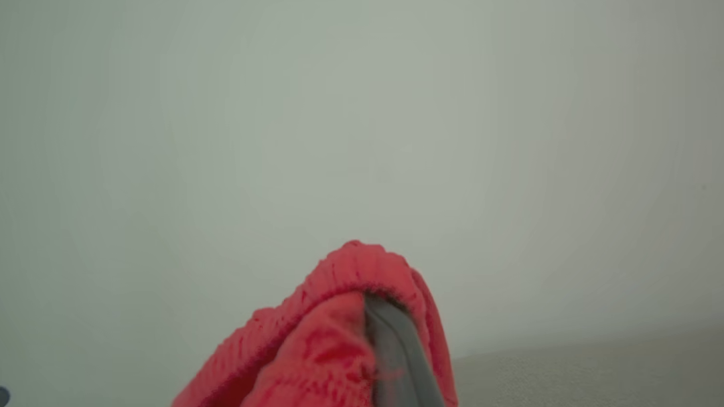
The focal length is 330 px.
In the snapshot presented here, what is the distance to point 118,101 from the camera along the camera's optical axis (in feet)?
1.609

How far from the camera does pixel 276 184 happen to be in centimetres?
53.0

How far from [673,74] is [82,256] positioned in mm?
1023

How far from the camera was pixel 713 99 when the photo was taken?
51.4 cm

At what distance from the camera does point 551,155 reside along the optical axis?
0.535 meters

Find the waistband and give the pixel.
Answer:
(316,364)

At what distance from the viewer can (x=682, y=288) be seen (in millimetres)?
587

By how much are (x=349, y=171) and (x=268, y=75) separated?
0.188 meters

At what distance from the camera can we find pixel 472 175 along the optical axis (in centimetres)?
54.2

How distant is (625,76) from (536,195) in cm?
23.3

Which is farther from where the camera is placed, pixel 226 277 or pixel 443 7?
pixel 226 277

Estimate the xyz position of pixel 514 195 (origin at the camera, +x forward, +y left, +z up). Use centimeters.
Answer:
(54.9, -25.7, 1.3)

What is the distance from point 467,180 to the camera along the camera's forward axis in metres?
0.543

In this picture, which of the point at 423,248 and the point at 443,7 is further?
the point at 423,248

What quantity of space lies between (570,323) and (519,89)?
44.2cm

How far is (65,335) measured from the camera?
0.568 m

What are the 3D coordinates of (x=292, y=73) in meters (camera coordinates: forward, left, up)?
(0.492, 0.105, 0.192)

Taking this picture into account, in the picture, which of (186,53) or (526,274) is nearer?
(186,53)
